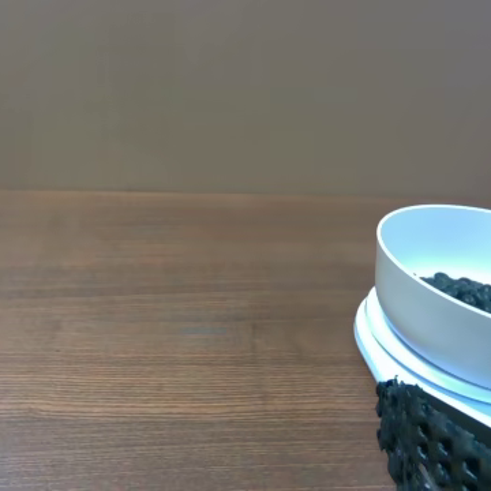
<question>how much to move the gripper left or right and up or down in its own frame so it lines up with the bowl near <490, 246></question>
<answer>25.0 centimetres right, then 8.5 centimetres down</answer>
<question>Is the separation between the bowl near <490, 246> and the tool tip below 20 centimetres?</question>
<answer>no</answer>
